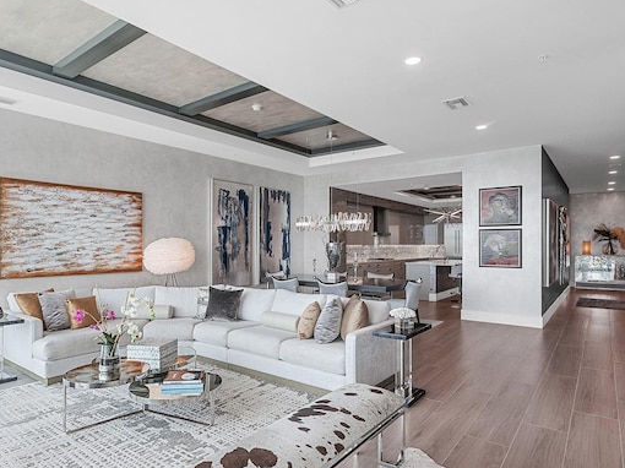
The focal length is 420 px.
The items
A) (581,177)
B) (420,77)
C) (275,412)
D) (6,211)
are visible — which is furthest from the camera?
(581,177)

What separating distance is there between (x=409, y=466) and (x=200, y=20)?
10.7ft

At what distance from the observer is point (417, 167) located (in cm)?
823

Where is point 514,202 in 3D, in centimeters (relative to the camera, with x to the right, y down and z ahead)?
(330, -51, 707)

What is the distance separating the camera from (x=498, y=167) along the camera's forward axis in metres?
7.25

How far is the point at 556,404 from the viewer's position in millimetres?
3627

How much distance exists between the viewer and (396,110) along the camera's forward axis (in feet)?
16.4

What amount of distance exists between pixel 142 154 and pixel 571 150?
6.96 meters

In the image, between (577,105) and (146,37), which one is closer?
(146,37)

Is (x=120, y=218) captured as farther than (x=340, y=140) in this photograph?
No

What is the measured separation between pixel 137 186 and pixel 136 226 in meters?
0.60

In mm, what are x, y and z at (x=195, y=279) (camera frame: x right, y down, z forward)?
(-2033, 796, 7141)

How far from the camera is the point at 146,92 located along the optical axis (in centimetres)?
533

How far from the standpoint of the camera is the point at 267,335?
4208 millimetres

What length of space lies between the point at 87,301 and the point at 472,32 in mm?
4641

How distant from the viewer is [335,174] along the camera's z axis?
9329 millimetres

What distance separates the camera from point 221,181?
7.58 m

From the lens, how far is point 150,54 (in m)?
4.26

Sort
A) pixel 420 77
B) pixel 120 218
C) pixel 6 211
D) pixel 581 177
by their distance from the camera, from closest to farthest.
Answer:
pixel 420 77 → pixel 6 211 → pixel 120 218 → pixel 581 177

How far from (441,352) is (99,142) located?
214 inches

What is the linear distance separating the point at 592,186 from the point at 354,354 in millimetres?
11318

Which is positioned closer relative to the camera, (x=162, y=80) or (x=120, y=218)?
(x=162, y=80)

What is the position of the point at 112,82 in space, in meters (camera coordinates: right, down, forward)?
(-2.44, -1.84, 5.01)
